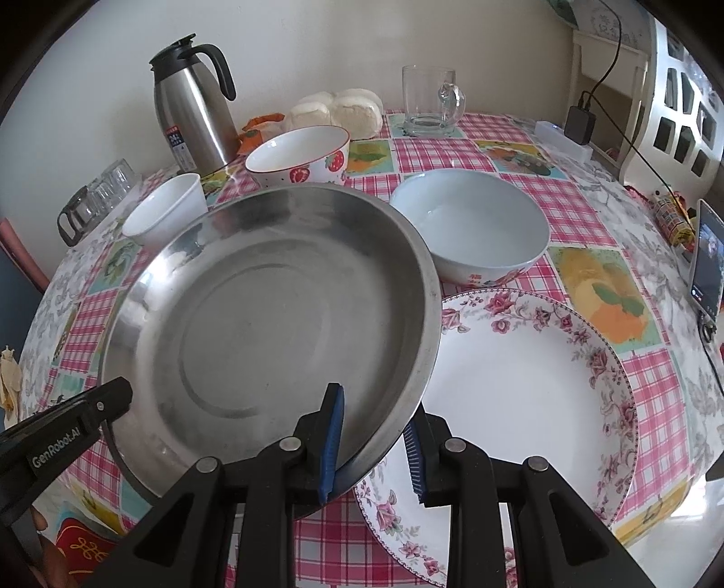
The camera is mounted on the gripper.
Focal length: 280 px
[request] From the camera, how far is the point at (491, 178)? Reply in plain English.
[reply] Looks like 19.2 cm.
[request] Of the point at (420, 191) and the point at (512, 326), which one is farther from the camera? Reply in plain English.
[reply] Farther: the point at (420, 191)
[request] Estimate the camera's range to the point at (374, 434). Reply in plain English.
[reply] About 9.4 cm.
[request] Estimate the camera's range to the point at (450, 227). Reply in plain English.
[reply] 19.8 cm or so.
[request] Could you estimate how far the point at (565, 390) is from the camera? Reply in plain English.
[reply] Roughly 14.5 cm.
